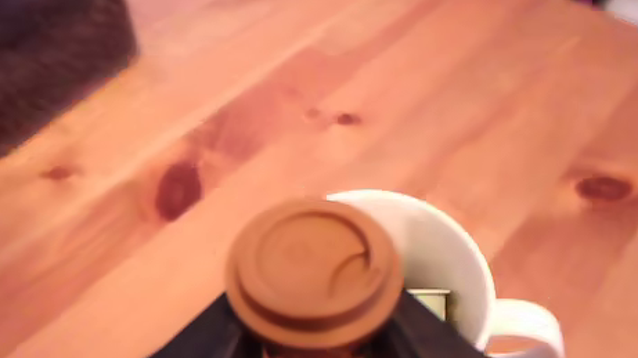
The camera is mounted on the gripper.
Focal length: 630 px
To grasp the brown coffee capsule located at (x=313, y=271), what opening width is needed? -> 3.1 centimetres.
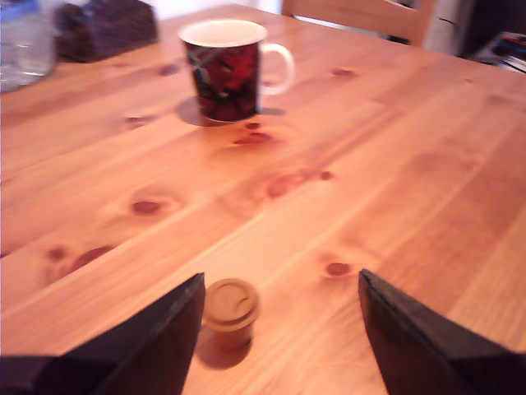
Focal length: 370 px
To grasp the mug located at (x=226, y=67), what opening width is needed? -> 9.7 centimetres.
